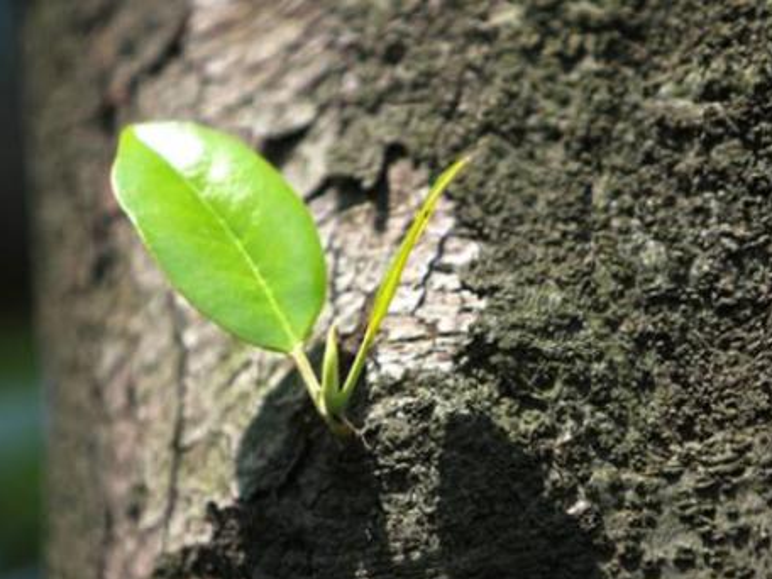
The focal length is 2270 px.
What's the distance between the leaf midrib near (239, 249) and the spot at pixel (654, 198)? I get 7.0 centimeters.
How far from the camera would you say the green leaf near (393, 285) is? Roughly 35.6 centimeters.
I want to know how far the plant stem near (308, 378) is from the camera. Roughly 36.7 centimeters from the viewpoint.
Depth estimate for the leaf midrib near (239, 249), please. 37.3 centimeters or so.
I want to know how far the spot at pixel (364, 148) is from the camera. Estimated at 41.1 centimeters.
